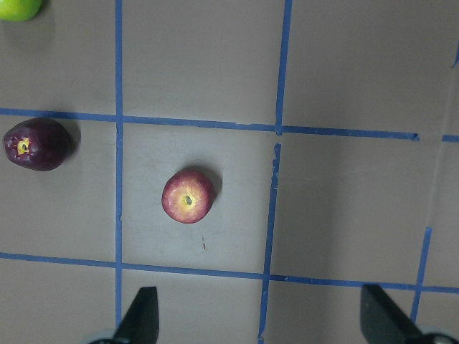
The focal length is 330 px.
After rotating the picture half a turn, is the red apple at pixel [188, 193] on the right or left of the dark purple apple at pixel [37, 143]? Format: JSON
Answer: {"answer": "left"}
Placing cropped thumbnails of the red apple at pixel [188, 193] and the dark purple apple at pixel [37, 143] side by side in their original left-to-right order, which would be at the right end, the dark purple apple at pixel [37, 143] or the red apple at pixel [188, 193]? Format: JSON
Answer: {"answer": "the red apple"}
